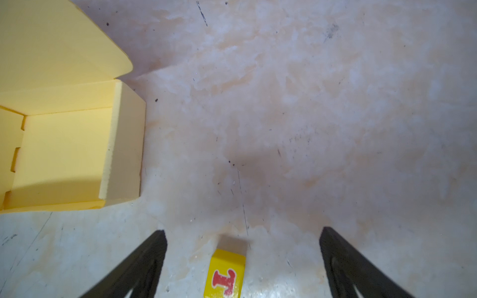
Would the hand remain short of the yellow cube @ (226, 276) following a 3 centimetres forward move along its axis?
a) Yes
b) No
b

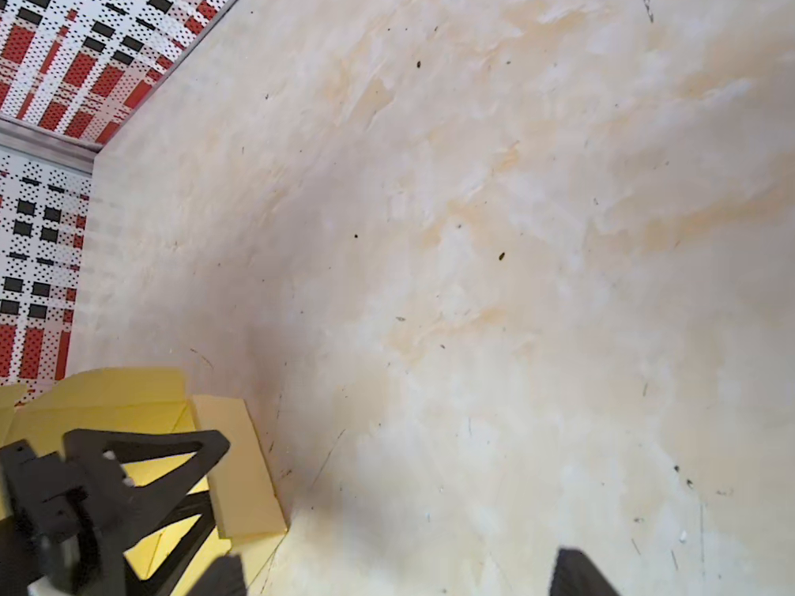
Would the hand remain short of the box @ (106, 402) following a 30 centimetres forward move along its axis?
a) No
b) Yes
a

